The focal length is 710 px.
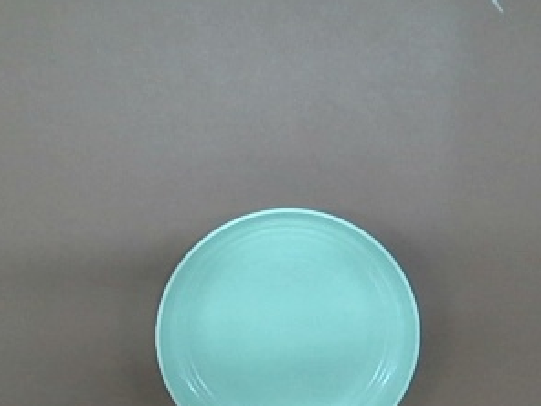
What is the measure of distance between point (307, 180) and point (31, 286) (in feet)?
0.75

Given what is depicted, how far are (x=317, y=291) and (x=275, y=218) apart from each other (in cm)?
6.6

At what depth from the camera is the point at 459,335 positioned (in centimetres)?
55.4

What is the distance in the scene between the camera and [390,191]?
0.55 metres

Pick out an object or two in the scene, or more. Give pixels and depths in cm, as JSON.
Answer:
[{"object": "green plate", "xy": [287, 337], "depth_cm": 54.4}]

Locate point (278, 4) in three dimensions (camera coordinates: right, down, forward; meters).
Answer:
(0.006, -0.141, 0.533)

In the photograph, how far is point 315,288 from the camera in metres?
0.54

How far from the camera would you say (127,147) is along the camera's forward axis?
53.8 cm

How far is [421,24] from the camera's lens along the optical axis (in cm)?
53.7

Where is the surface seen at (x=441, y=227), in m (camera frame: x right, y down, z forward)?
(0.131, 0.020, 0.548)

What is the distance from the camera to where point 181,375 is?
1.746 ft

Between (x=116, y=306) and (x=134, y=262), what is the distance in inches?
1.49

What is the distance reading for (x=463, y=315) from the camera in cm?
55.3

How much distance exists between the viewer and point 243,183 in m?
0.54

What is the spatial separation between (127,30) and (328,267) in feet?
0.75
